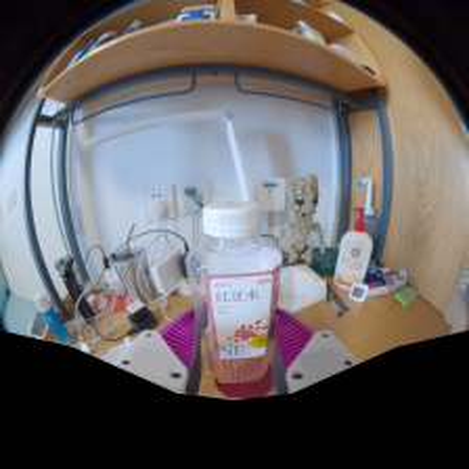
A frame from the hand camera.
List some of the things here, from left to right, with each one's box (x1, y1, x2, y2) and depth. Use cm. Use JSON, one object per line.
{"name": "black power adapter", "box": [128, 299, 157, 331], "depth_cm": 27.5}
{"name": "wall socket", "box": [140, 184, 178, 222], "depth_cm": 40.8}
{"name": "wall socket", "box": [176, 182, 211, 216], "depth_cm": 43.6}
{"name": "wall socket", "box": [253, 178, 287, 211], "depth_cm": 43.3}
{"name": "white tissue pack", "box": [278, 266, 327, 312], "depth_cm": 32.3}
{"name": "robot figurine", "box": [285, 174, 325, 266], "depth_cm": 33.6}
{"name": "white pump bottle", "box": [333, 207, 373, 289], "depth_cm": 32.2}
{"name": "blue bottle", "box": [356, 178, 377, 245], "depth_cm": 37.8}

